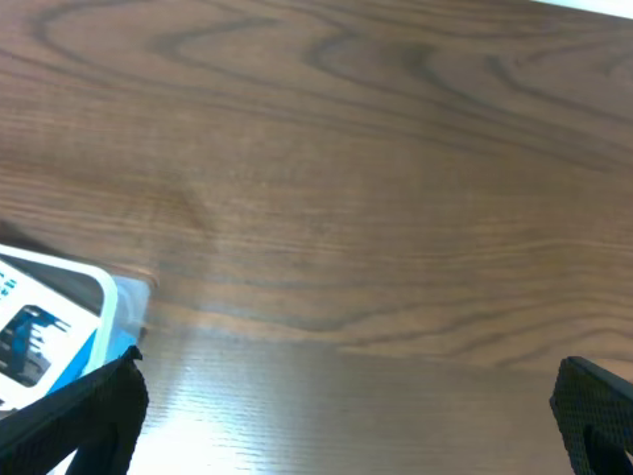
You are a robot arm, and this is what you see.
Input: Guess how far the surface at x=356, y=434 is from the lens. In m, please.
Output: Around 0.36 meters
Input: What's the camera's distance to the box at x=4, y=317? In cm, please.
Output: Around 33 centimeters
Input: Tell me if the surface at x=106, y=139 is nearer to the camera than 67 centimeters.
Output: Yes
